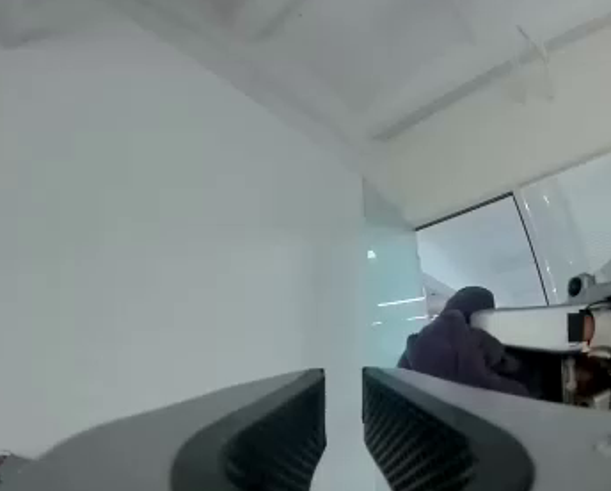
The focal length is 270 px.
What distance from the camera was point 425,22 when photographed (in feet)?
5.094

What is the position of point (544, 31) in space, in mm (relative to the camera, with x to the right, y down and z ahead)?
(1819, -1703, 1266)

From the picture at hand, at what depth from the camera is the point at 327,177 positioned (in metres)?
1.677

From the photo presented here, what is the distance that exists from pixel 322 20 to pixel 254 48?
55.3cm

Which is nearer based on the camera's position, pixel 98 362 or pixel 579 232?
pixel 98 362

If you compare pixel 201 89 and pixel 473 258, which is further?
pixel 473 258

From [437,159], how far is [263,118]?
1624 millimetres

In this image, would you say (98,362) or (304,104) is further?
(304,104)

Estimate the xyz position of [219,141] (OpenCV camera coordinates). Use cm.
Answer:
(-41.1, -48.7, 120.0)

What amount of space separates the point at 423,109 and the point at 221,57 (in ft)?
6.018

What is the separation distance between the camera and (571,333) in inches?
4.31

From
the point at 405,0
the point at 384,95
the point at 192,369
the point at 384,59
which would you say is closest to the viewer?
the point at 192,369

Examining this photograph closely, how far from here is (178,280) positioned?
91.7cm

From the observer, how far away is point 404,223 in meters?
2.212

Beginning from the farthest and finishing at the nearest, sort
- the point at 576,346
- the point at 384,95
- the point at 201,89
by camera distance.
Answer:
the point at 384,95 > the point at 201,89 > the point at 576,346

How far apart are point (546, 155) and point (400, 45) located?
1435 mm

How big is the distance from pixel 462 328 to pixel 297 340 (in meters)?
1.100

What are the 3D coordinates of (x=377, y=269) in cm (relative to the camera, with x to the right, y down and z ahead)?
(47.9, 16.2, 174.1)

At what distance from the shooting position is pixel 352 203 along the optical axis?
1.771 m

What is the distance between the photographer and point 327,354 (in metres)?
1.251

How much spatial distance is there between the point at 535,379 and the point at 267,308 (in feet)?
3.475

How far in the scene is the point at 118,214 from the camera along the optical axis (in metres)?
0.830

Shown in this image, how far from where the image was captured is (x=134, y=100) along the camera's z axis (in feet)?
3.135
